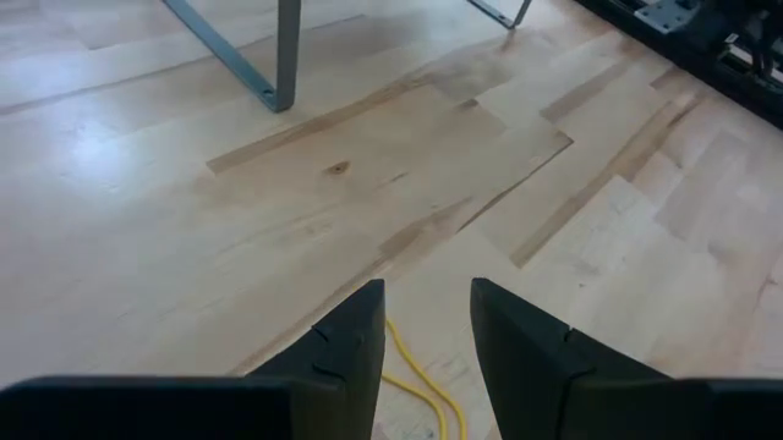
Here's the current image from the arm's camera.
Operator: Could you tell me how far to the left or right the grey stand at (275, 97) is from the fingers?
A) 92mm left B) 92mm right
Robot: A)
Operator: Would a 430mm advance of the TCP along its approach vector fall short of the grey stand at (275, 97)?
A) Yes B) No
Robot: B)
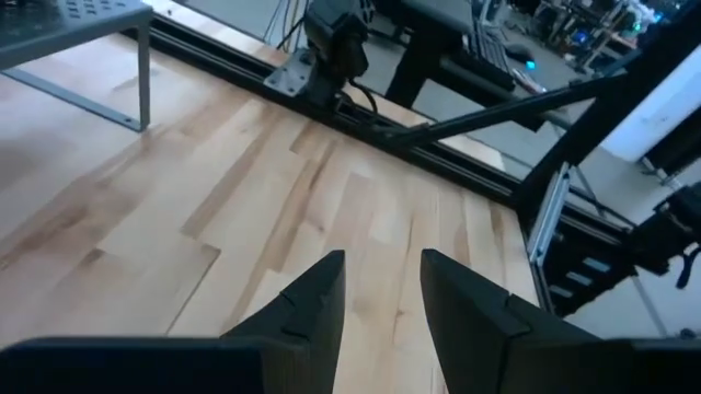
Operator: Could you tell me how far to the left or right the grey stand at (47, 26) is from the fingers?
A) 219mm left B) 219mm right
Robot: A)
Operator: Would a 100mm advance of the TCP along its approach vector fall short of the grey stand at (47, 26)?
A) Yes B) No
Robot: A)
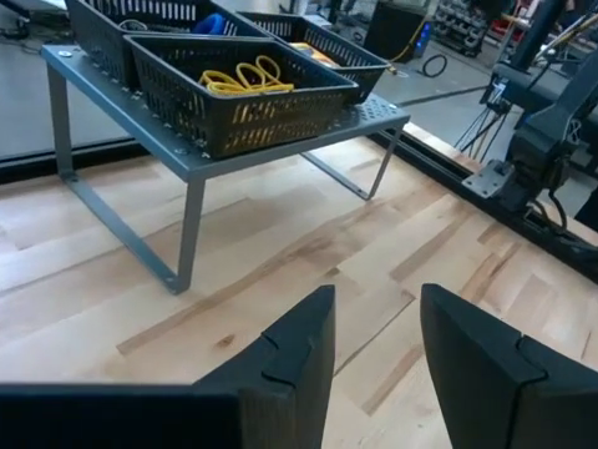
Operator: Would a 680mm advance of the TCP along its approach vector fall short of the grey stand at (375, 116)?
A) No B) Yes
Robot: A)
